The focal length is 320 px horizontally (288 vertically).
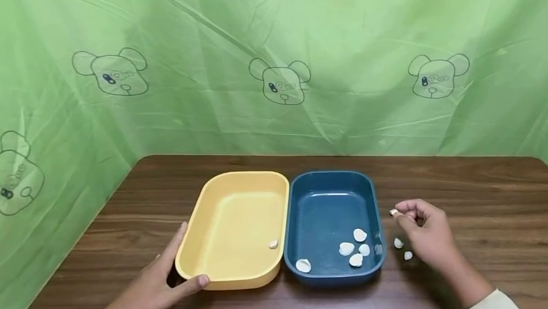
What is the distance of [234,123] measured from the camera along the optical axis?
0.76 meters

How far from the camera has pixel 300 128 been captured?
73.6 cm

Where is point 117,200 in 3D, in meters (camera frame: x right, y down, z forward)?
(-0.314, 0.102, 0.761)

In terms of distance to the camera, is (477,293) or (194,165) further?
(194,165)

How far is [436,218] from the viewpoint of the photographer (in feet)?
1.52

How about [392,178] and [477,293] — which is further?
[392,178]

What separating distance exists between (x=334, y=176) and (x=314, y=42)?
11.42 inches

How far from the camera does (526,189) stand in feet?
2.06

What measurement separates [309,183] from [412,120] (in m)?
0.28

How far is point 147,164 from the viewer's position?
846 mm

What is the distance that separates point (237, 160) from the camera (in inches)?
33.43

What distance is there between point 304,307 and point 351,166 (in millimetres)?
372

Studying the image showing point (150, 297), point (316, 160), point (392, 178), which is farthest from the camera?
point (316, 160)

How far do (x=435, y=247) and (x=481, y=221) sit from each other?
0.24 metres

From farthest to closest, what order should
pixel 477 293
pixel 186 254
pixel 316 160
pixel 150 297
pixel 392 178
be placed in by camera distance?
pixel 316 160
pixel 392 178
pixel 186 254
pixel 150 297
pixel 477 293

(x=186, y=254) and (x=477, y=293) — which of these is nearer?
(x=477, y=293)

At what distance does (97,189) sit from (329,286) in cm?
49.8

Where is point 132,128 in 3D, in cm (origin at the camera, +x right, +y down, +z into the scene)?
(-30.1, -6.5, 78.4)

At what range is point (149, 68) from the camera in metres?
0.69

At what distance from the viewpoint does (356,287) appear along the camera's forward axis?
53.7 cm

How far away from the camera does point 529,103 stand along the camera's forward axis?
0.62 metres

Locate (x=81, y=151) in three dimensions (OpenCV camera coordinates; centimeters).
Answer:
(-34.5, -0.9, 68.5)

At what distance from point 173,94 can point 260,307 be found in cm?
47.5
